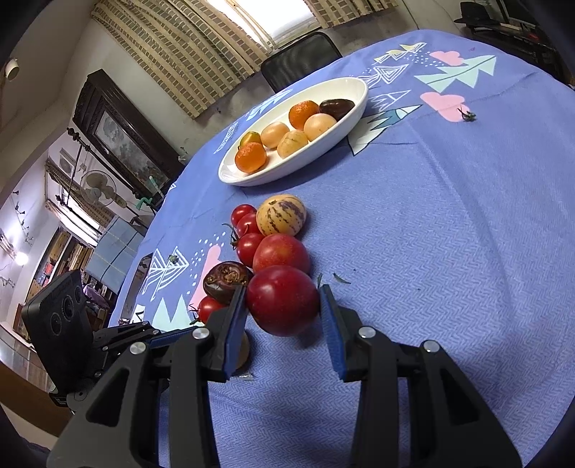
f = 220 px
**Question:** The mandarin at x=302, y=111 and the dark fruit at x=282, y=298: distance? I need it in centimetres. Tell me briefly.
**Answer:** Roughly 24.8 cm in a straight line.

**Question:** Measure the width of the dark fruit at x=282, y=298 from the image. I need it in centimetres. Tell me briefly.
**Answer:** About 3.6 cm.

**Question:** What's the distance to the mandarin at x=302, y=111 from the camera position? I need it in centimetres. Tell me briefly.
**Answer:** Maybe 25.8 cm.

